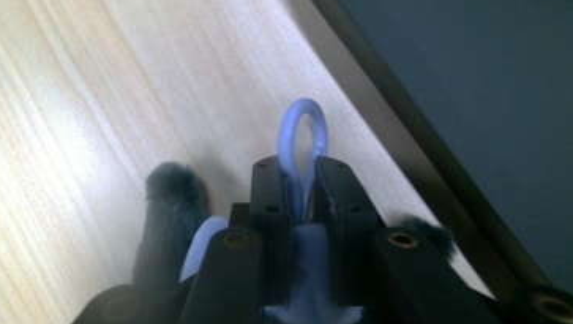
Is pixel (482, 114) less than 24 cm away from where the picture was taken? (Y/N)
Y

Where along the depth axis is pixel (37, 203), counting from the camera in cm?
~13.0 cm

Length of the straight line joining pixel (235, 248) and pixel (466, 109) in cm?
~8.7 cm

Is pixel (466, 109) out past 6 cm from the camera? (Y/N)
Y

Depth estimate for pixel (86, 122), please. (Unit: cm)
~12.7 cm

Which object has the greater depth, pixel (235, 248) or pixel (460, 78)?
pixel (460, 78)

What's the z-distance of pixel (502, 11) from the camera in cm?
~11.0 cm

Compute the norm of the vector from pixel (460, 78) to pixel (37, 203). (Unit: cm)
~16.0 cm

